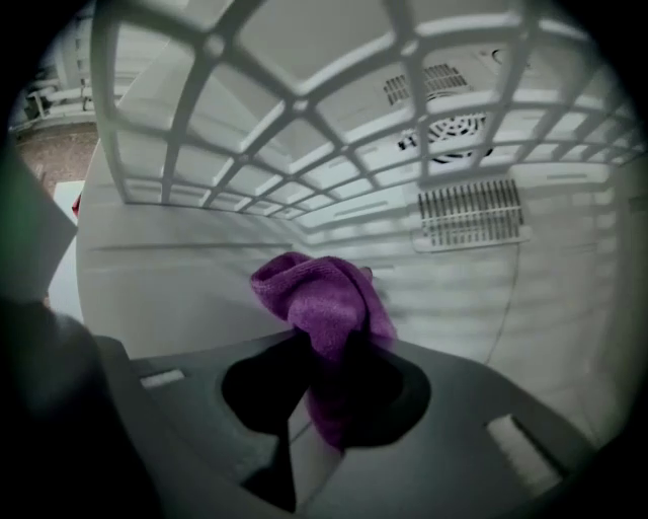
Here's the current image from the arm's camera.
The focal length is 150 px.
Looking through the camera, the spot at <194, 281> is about 0.089 metres away.
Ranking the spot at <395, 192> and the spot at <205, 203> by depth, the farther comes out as the spot at <395, 192>.
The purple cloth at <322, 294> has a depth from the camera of 0.085 metres.
